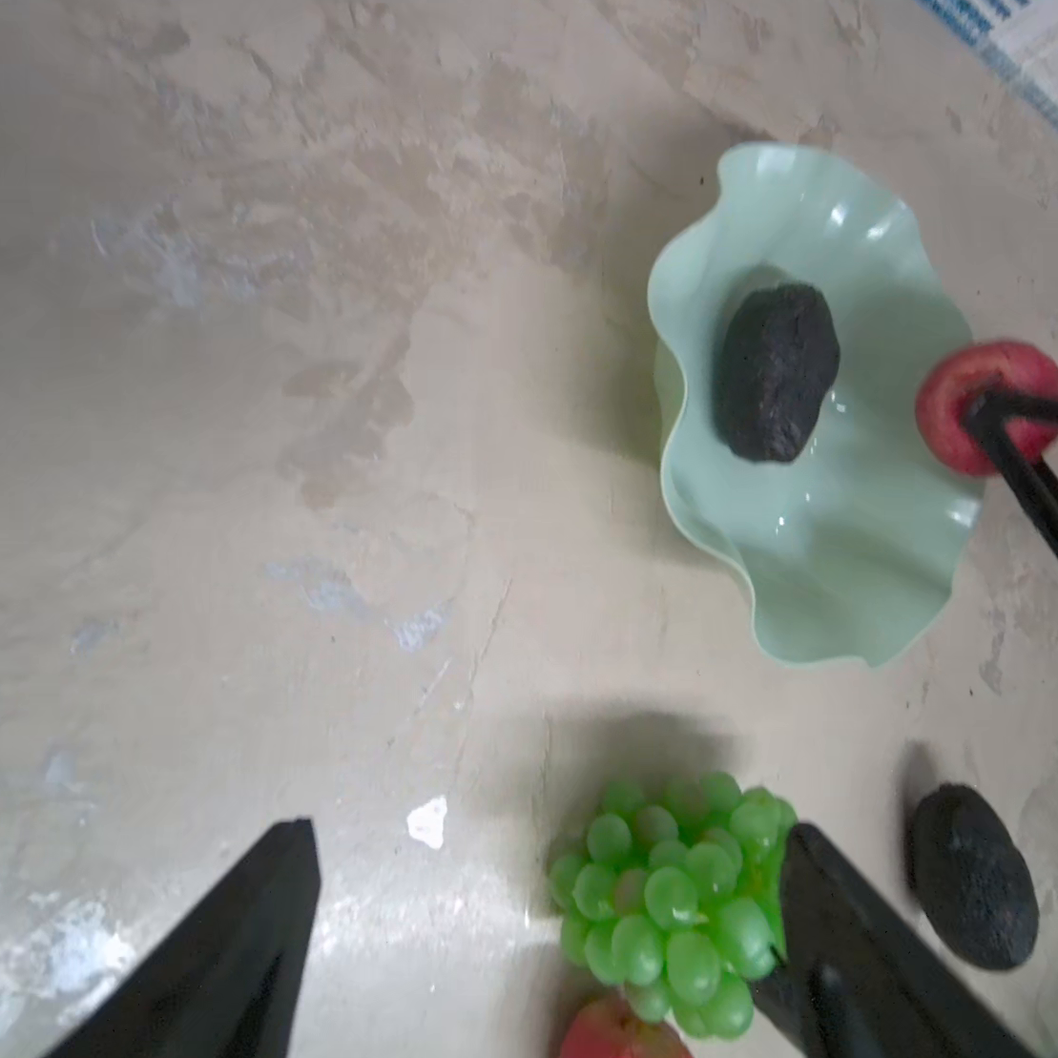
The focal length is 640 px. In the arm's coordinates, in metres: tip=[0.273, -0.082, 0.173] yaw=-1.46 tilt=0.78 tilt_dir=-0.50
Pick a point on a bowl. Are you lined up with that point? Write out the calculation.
Bowl: at (842, 528)
Going straight down, the gripper lands at: (321, 710)
Gap right in the picture ≈ 0.274 m
Gap up in the picture ≈ 0.073 m
Picture right, in the arm's axes = (cos(yaw), sin(yaw)) = (cos(-1.46), sin(-1.46)) = (0.111, -0.994)
Picture up, in the arm's axes = (-sin(yaw), cos(yaw)) = (0.994, 0.111)
Move = gap right · picture right + gap up · picture up = 0.274 · (0.111, -0.994) + 0.073 · (0.994, 0.111) = (0.103, -0.264) m
Goal = tip + move = (0.273, -0.082) + (0.103, -0.264) = (0.376, -0.346) m
Distance to move = √(0.103² + (-0.264)²) = 0.283 m
Lined up (within 0.02 m)? 0.283 ≥ 0.02, so no
